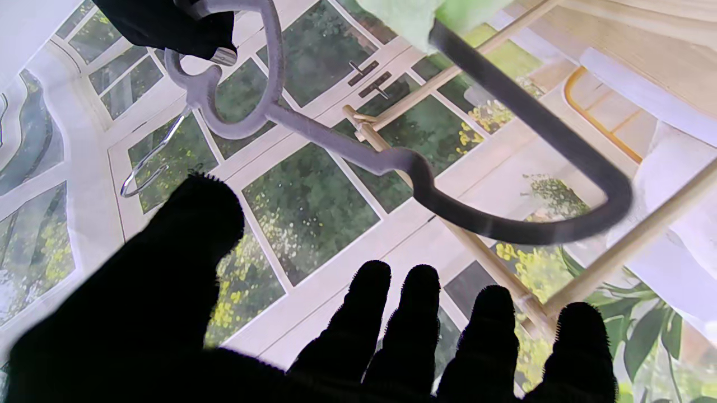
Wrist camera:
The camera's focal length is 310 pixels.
Estimate the distance between the camera and the point at (424, 245). Report lengths in inches.
18.0 in
Estimate the distance between the camera and the point at (669, 359). Report lengths in inches.
14.8 in
Estimate the distance between the camera and the point at (23, 17). Report lengths in inches.
33.1 in
Estimate the distance between the camera and the point at (335, 225). Report lengths in inches.
19.6 in
Estimate the distance between the camera and the point at (549, 166). Report lengths in inches.
18.8 in
